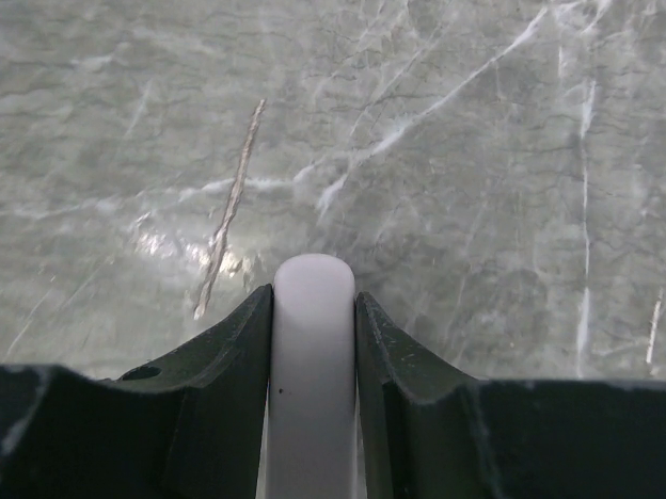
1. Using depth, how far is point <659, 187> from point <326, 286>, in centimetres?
About 19.9 cm, straight-line.
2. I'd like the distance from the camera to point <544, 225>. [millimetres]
I'd estimate 210 mm.
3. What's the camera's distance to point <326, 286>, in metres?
Roughly 0.137 m from the viewpoint.
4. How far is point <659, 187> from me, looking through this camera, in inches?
Maybe 8.6 in.
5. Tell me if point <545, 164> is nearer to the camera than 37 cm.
yes
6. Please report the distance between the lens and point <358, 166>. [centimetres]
20.1 cm or so.
